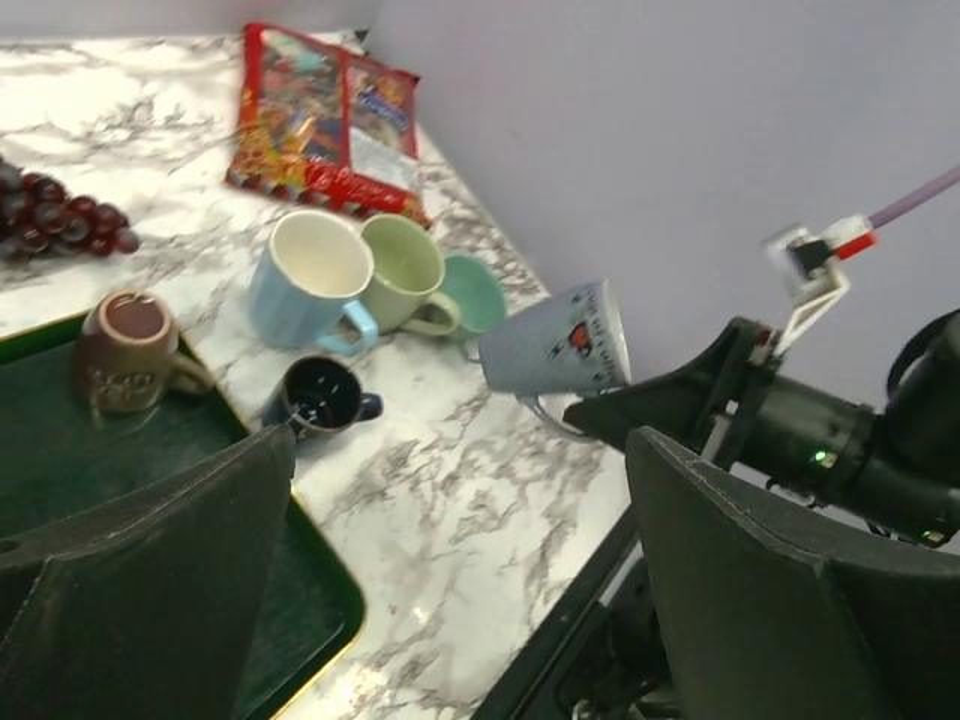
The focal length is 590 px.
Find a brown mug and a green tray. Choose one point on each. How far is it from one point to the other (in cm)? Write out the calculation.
Brown mug: at (128, 350), depth ≈ 37.5 cm
Green tray: at (302, 602), depth ≈ 44.4 cm
Offset in the image plane ≈ 21.0 cm
Depth offset = 44.4 − 37.5 = 6.9 cm
Distance = √(offset in the image plane² + depth offset²) = √(21.0² + 6.9²) = 22.1 cm
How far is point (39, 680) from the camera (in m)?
0.066
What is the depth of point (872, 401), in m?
0.632
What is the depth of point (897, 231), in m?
0.554
